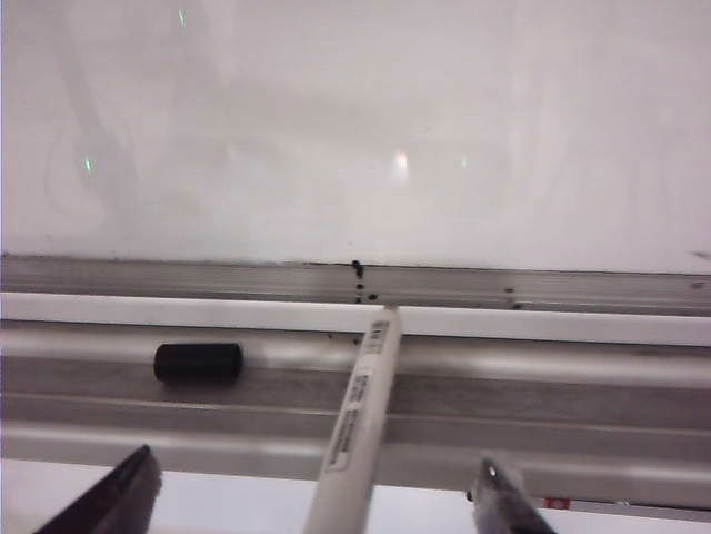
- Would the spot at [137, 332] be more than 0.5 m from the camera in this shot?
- no
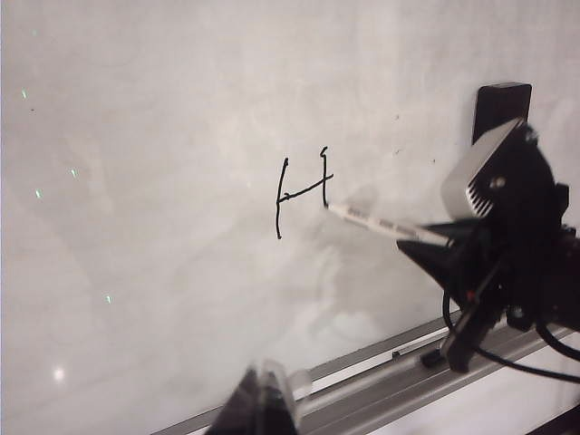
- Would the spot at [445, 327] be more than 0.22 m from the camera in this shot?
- yes
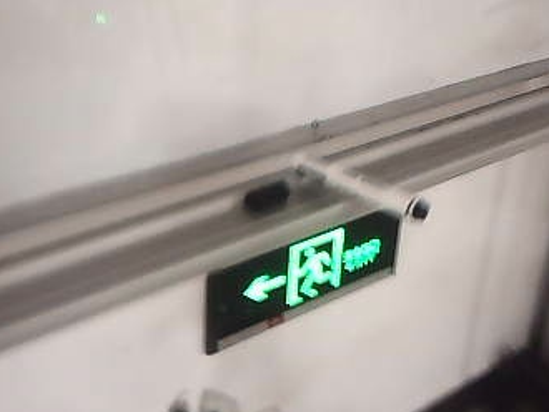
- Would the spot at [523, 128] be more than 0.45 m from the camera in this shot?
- yes
